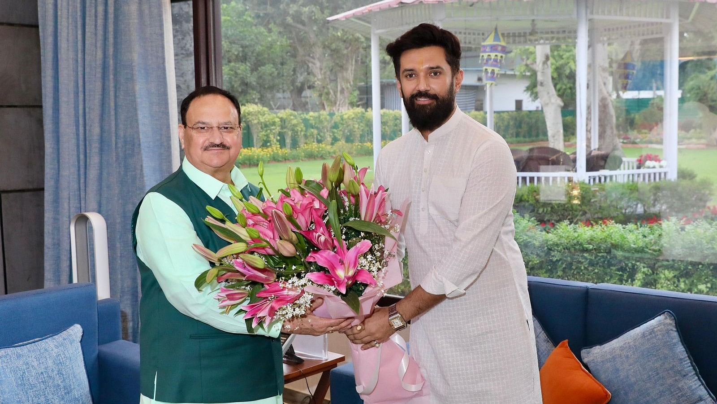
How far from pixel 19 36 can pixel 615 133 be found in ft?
10.7

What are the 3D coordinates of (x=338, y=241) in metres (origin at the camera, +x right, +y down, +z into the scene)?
(-0.04, 0.08, 1.44)

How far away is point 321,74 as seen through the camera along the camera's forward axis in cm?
387

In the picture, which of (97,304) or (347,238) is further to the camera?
(97,304)

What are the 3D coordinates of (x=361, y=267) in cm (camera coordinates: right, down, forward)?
(1, 14, 150)

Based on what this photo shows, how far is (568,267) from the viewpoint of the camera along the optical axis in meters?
3.37

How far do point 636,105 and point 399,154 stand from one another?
1.65 meters

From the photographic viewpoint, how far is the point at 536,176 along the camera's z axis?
11.2 ft

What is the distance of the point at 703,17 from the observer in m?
2.92

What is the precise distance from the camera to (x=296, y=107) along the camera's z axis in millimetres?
3973

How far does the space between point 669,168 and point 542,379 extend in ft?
3.75

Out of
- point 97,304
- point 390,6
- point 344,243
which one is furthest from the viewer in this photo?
point 390,6

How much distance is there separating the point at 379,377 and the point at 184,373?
1.59 ft

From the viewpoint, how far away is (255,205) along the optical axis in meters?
1.51

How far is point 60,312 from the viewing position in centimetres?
276

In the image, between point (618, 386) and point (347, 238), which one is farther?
point (618, 386)

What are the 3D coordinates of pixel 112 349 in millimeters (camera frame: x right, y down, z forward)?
(-1031, 617, 2941)

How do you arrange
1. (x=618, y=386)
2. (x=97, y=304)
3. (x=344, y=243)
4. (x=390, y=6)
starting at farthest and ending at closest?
(x=390, y=6) > (x=97, y=304) > (x=618, y=386) > (x=344, y=243)

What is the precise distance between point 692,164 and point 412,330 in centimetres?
179

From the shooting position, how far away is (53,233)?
4016mm

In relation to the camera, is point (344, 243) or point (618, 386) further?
point (618, 386)

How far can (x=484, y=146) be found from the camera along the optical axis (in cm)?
178

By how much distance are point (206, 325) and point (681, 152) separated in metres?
2.27
